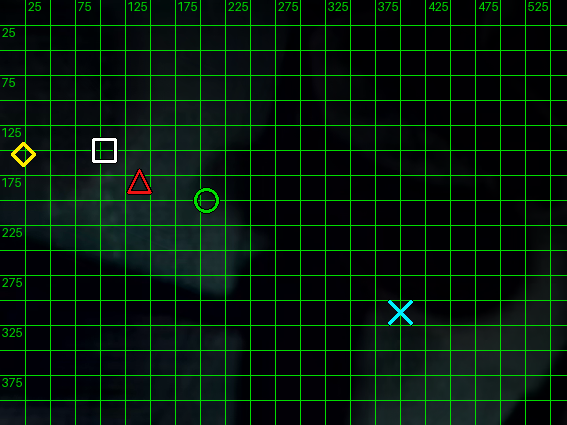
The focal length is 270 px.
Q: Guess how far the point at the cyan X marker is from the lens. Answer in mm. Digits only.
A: 101
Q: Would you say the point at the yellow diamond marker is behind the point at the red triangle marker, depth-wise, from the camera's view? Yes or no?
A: no
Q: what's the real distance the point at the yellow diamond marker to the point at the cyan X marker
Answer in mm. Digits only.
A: 110
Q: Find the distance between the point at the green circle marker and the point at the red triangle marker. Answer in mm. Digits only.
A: 21
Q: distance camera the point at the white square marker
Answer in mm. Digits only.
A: 76
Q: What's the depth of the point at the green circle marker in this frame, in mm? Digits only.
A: 92
